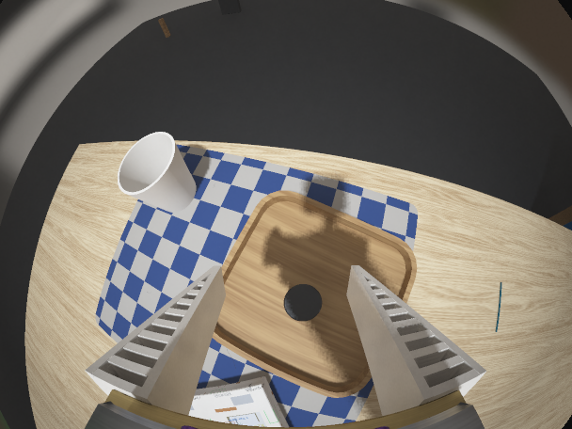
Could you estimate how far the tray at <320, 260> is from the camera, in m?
0.231 m
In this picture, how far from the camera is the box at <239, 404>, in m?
0.158 m
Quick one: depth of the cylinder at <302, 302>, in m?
0.187 m
